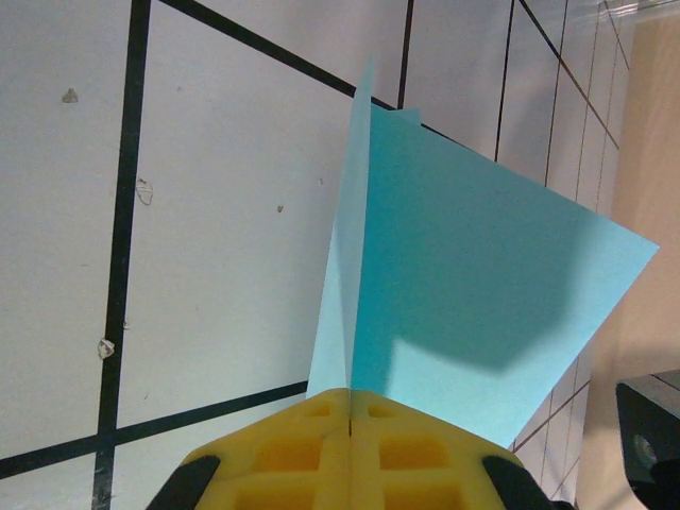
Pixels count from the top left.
The range from the camera to point (x=438, y=116) is 0.19 m.
From the lens, point (x=170, y=175) is about 0.10 m away.
Between point (x=640, y=70) and point (x=219, y=77), the one that lies farther from the camera is point (x=640, y=70).
